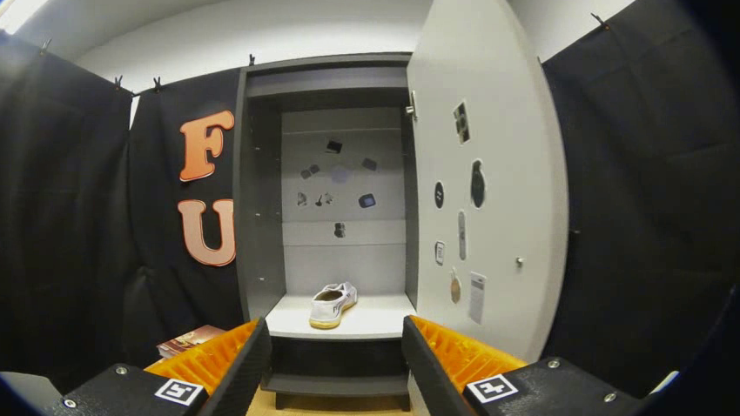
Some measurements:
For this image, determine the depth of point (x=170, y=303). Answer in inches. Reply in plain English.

Point (x=170, y=303) appears at a camera distance of 38.2in.

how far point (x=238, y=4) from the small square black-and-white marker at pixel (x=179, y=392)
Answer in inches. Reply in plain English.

The Euclidean distance from point (x=238, y=4) to the small square black-and-white marker at pixel (x=179, y=392) measures 78.1in.

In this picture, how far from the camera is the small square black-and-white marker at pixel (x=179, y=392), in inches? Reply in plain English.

The small square black-and-white marker at pixel (x=179, y=392) appears at a camera distance of 2.3in.

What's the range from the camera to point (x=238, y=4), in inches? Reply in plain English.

The depth of point (x=238, y=4) is 45.6in.

